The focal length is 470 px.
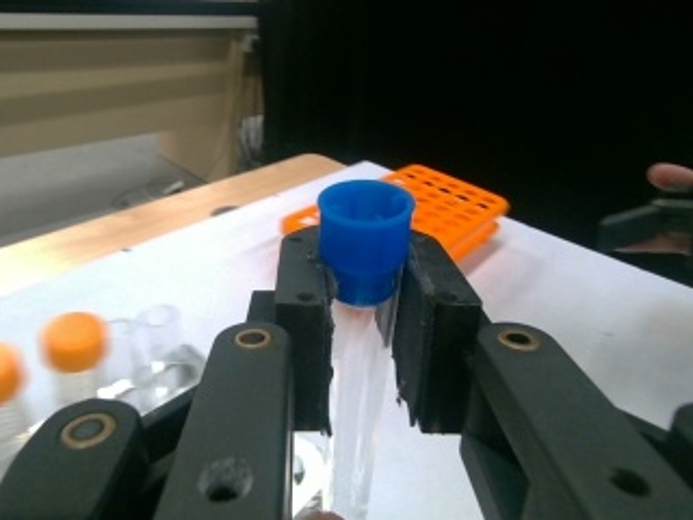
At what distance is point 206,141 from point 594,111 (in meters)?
1.487

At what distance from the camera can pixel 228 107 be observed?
6.181ft

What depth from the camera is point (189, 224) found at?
51.3 cm

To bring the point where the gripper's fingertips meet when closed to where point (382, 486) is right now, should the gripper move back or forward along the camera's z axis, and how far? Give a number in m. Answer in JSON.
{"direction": "forward", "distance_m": 0.157}

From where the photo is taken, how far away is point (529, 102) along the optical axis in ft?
3.542

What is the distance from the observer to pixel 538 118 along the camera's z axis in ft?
3.535

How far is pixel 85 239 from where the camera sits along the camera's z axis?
0.456m

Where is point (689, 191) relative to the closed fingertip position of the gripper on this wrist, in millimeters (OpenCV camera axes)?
(232, -48, 226)

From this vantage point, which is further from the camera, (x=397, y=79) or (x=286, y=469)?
(x=397, y=79)

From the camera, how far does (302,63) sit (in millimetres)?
1454

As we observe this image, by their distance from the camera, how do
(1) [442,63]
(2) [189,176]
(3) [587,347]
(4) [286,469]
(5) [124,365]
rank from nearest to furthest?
1. (4) [286,469]
2. (5) [124,365]
3. (3) [587,347]
4. (1) [442,63]
5. (2) [189,176]

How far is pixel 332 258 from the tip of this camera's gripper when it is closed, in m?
0.019

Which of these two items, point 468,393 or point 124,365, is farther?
point 124,365

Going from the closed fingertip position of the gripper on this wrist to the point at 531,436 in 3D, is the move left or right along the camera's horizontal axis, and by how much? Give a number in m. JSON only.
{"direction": "right", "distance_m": 0.022}

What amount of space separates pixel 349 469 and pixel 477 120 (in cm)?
118.2

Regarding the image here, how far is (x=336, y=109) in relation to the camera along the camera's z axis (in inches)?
58.73

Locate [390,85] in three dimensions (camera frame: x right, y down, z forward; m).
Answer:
(0.121, -0.489, 1.332)

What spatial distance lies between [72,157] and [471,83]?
1791 mm

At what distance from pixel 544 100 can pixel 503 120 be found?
104 millimetres

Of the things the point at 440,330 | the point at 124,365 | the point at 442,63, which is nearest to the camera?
the point at 440,330

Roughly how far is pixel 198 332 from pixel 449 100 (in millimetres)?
1056

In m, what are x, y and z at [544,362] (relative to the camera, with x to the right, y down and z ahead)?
(0.028, 0.015, 0.070)

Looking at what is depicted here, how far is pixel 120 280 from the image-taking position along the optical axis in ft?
1.252

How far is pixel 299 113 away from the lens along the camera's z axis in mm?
1528

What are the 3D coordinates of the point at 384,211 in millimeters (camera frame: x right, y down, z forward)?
(8, -11, 105)

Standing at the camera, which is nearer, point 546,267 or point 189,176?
point 546,267
